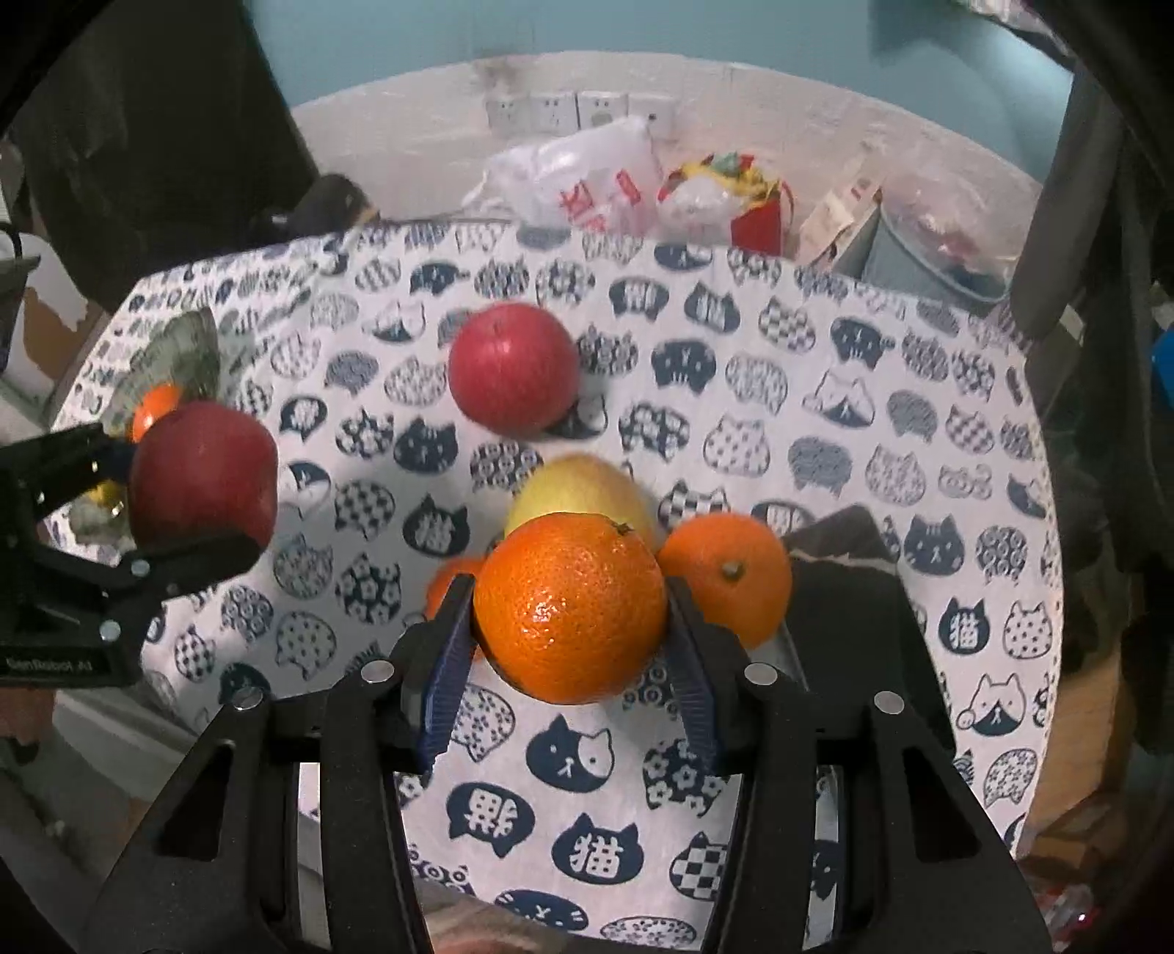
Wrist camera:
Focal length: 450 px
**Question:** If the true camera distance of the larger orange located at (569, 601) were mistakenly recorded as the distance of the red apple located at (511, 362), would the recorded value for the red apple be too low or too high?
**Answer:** Too low.

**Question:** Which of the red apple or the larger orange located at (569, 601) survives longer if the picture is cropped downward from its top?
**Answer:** The larger orange.

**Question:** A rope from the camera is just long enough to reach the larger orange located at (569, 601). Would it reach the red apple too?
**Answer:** No.

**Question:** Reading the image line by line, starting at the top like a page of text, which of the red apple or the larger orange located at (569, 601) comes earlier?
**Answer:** The red apple.

